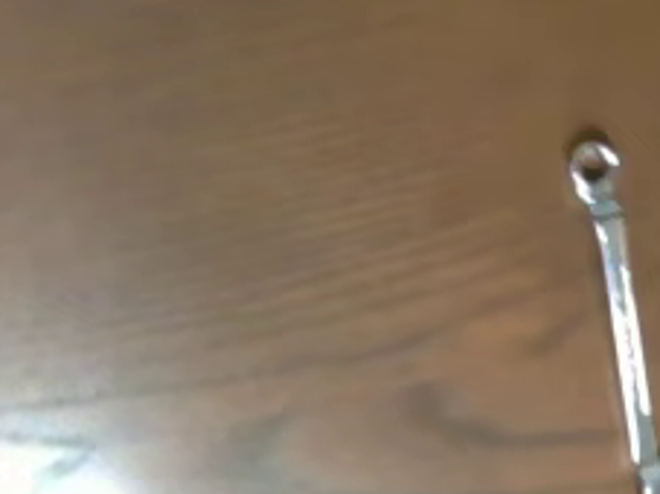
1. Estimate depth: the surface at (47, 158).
Roughly 0.352 meters.
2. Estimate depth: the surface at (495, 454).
Roughly 0.385 meters.
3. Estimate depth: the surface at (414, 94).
Roughly 0.362 meters.
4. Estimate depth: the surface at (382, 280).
Roughly 0.370 meters.
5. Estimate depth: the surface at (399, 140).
Roughly 0.364 meters.
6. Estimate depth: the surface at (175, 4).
Roughly 0.350 meters.
